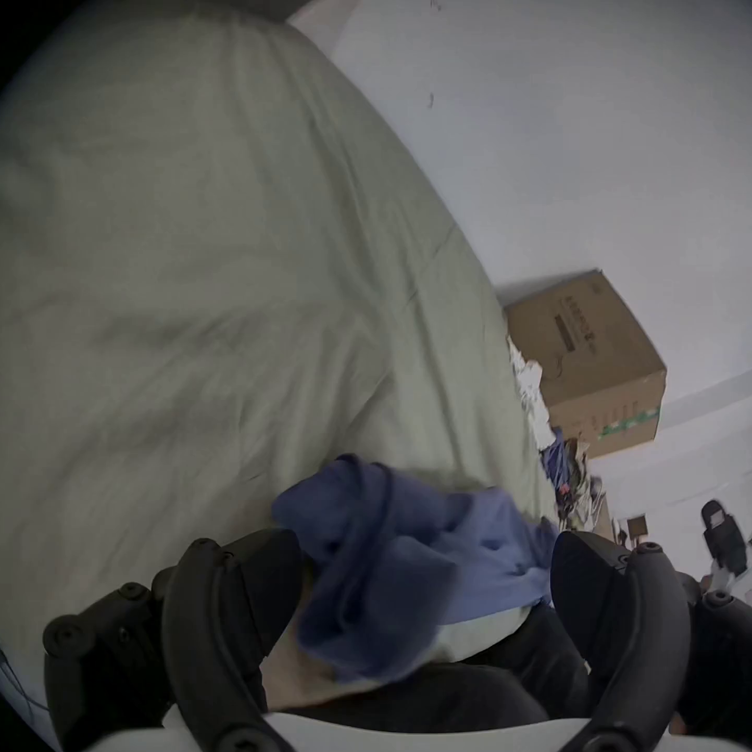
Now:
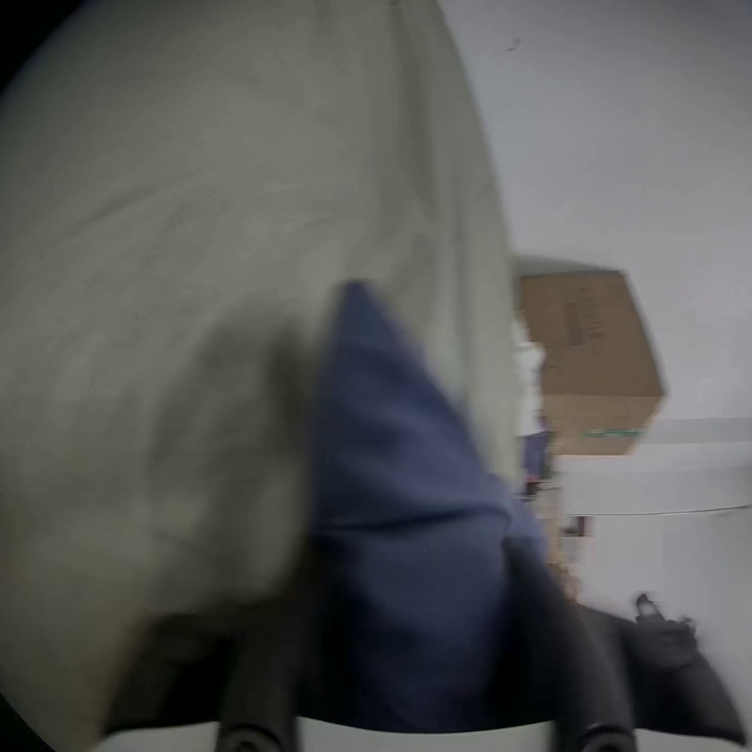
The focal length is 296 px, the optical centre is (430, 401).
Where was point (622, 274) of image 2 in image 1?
[599, 271]
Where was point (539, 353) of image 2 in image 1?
[538, 369]
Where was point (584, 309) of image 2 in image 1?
[571, 316]
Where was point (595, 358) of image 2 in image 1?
[592, 357]
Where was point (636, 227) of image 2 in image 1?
[595, 225]
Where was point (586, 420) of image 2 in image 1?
[601, 416]
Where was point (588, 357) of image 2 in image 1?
[586, 359]
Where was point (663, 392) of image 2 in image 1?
[662, 367]
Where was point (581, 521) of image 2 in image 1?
[636, 519]
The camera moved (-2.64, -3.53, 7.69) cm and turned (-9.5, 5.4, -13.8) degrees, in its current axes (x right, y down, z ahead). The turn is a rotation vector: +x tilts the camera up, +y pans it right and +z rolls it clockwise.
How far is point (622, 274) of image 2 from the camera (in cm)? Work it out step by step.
Match in image 1: (599, 271)
Lens distortion: too large to triangulate
Depth by eye ≈ 99.6 cm
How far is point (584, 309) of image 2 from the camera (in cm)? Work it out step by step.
Match in image 1: (571, 316)
Lens distortion: too large to triangulate
Depth by eye ≈ 96.2 cm
